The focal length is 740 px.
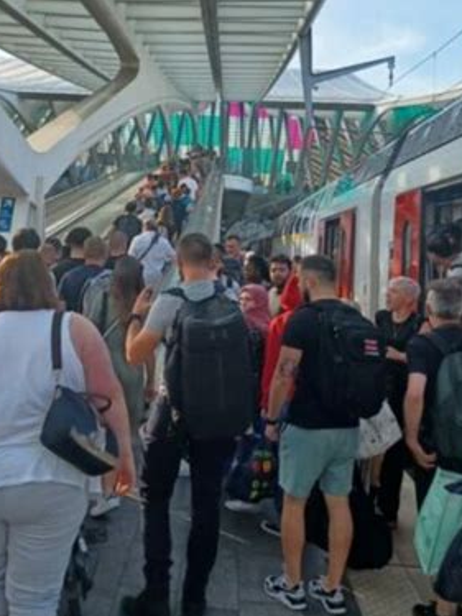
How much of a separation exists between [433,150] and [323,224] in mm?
6609

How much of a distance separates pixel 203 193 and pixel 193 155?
652cm

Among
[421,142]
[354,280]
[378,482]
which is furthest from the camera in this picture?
[354,280]

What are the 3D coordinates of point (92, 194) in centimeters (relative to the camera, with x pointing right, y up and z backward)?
(-527, 433, -2792)

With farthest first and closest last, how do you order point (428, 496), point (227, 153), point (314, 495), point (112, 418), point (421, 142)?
point (227, 153) → point (421, 142) → point (314, 495) → point (428, 496) → point (112, 418)

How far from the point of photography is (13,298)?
2.71m

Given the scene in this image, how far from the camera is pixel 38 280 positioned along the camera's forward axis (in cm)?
274

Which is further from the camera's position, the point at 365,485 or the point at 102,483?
the point at 365,485

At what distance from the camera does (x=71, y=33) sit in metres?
24.2

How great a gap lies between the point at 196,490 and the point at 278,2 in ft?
59.3

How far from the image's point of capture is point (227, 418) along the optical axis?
343 cm

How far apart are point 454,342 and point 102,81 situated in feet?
110

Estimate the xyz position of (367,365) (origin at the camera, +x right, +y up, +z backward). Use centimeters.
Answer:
(66, -27, -375)

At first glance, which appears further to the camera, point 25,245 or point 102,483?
point 25,245

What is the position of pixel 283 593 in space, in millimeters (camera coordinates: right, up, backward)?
(259, -1434, -3975)

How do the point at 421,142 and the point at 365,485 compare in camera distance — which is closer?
the point at 365,485

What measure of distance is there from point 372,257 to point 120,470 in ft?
22.3

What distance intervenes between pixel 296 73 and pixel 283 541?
199 ft

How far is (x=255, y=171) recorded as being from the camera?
208 ft

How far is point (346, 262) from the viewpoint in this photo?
11.1 metres

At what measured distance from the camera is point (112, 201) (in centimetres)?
2618

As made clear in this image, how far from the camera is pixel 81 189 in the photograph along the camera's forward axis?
1121 inches

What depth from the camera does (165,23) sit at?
23054 millimetres
